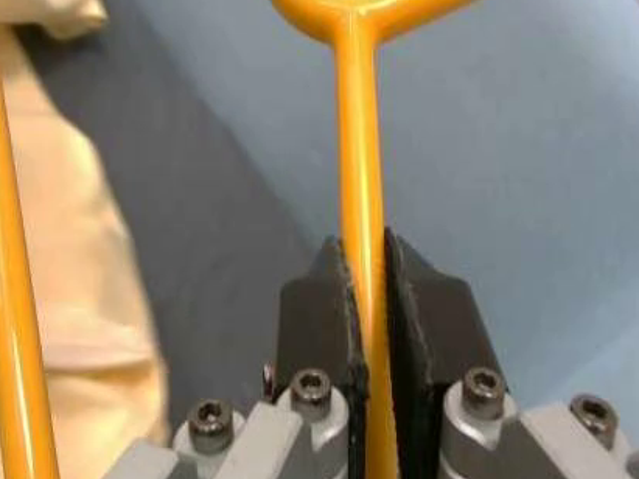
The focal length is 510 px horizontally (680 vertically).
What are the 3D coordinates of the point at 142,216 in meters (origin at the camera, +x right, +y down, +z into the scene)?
(-0.170, -0.016, 0.486)

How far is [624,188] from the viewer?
0.48 metres

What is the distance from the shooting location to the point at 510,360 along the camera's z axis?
1.807ft

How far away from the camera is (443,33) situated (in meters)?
0.54

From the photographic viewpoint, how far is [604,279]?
497 mm

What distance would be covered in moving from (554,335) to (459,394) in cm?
49.2

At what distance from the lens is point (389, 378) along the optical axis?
0.12m

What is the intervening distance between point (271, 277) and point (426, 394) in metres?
0.47

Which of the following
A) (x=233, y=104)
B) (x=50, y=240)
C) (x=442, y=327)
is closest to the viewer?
(x=442, y=327)

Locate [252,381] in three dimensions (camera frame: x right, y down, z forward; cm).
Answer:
(-6.1, 9.7, 45.7)

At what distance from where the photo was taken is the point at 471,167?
54.8cm

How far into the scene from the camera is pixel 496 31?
1.697 feet

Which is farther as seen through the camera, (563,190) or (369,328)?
(563,190)

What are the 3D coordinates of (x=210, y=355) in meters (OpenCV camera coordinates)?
(-0.096, 0.076, 0.442)

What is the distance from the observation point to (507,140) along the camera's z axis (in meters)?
0.53

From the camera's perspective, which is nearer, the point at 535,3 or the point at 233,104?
the point at 535,3

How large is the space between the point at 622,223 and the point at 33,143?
52.2 cm

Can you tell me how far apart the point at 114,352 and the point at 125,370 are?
0.01 metres

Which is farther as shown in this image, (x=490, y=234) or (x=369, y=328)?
(x=490, y=234)

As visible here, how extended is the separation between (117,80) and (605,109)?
20.15 inches

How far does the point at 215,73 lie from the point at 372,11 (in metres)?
0.59

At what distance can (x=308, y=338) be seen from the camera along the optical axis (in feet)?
0.34

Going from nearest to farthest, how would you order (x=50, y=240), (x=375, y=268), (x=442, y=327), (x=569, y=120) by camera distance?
(x=442, y=327), (x=375, y=268), (x=50, y=240), (x=569, y=120)
